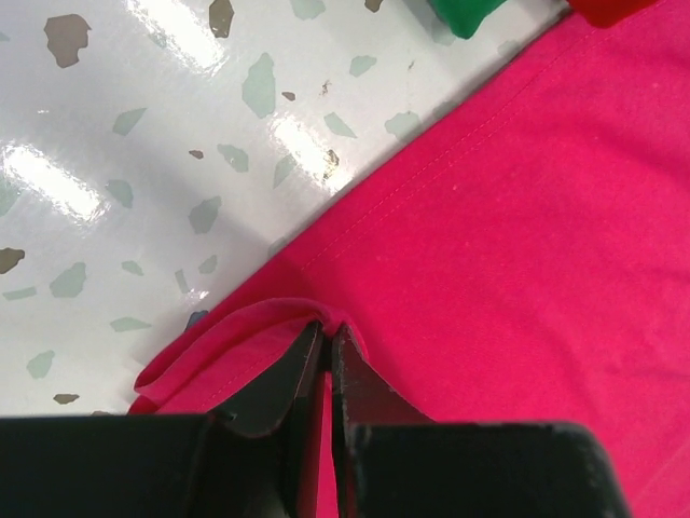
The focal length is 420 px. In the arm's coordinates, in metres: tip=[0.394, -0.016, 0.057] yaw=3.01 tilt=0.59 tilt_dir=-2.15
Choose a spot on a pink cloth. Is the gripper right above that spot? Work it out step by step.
Pink cloth: at (507, 264)
Where the gripper would land: (310, 298)
Offset right in the picture ≈ 0.107 m
Offset up in the picture ≈ 0.001 m
Picture right, in the arm's axes = (cos(yaw), sin(yaw)) = (cos(3.01), sin(3.01)) = (-0.991, 0.131)
Picture up, in the arm's axes = (-sin(yaw), cos(yaw)) = (-0.131, -0.991)
Move = offset right × picture right + offset up × picture up = 0.107 × (-0.991, 0.131) + 0.001 × (-0.131, -0.991) = (-0.106, 0.013) m
Target = tip + move = (0.394, -0.016) + (-0.106, 0.013) = (0.288, -0.003) m
Length of the move = √((-0.106)² + 0.013²) = 0.107 m
Lined up (within 0.02 m)? 0.107 ≥ 0.02, so no
